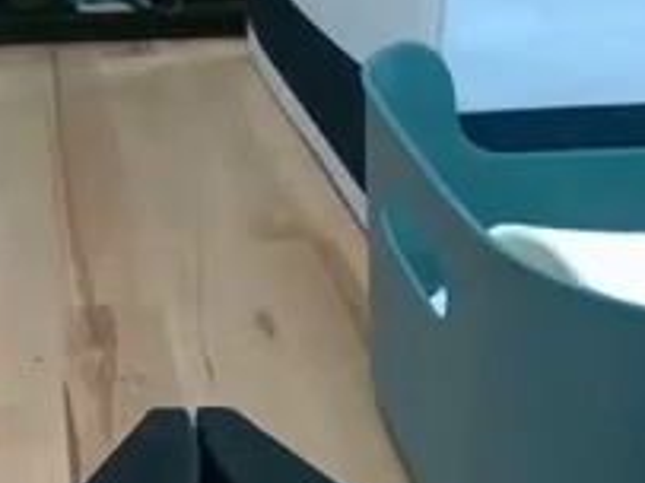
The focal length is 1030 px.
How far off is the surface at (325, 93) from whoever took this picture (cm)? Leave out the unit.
48.3
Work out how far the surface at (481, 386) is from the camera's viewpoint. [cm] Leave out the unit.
27.4
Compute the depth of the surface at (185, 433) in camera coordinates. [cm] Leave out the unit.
9.6
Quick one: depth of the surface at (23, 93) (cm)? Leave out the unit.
61.7
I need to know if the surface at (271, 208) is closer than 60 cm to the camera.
yes
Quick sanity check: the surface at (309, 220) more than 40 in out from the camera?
no
